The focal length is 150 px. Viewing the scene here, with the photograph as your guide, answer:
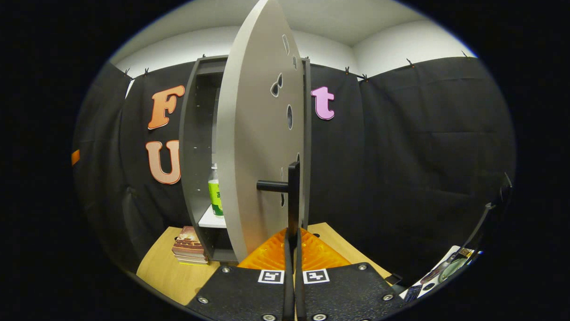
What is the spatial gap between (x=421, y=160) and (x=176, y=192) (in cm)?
123.1

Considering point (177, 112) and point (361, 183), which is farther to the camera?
point (361, 183)

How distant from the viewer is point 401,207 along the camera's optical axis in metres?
0.60

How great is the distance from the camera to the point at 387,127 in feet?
2.25

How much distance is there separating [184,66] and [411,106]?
4.121ft

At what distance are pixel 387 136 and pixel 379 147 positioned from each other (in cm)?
9.1

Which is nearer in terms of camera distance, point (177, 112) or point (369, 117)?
point (177, 112)

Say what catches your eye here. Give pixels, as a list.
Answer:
- black door handle (293, 194)
- wooden table (163, 272)
- white shelf (210, 219)
- grey cabinet door (260, 129)
- green-labelled bottle (215, 191)

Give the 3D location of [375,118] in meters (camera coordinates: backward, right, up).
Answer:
(-0.755, 0.538, 0.287)

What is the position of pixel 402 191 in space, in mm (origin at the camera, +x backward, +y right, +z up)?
(-610, 625, -189)

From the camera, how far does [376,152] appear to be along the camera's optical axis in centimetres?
76.6

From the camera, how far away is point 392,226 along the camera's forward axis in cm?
62.7

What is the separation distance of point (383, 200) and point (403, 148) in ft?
1.17

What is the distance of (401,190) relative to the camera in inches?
24.13

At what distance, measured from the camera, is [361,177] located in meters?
0.87

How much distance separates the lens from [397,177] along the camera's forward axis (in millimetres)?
644

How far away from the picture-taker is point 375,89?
0.71 metres
